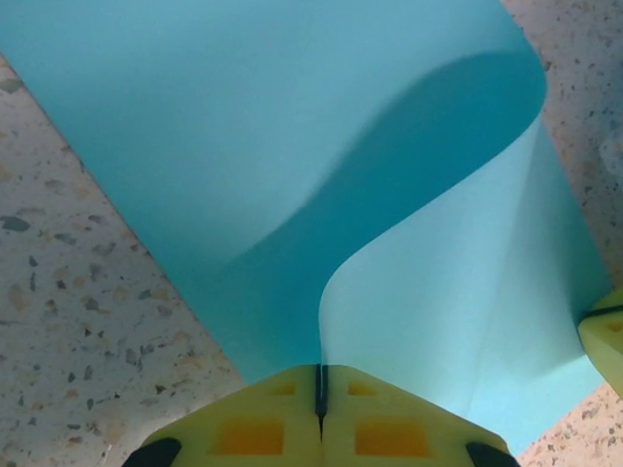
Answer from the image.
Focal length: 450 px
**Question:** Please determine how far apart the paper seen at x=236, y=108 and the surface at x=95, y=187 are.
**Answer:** I'd say 1.3 inches.

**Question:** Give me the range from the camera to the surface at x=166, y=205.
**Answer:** It's about 3.8 inches away.

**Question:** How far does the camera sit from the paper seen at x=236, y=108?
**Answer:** Estimated at 3.8 inches.

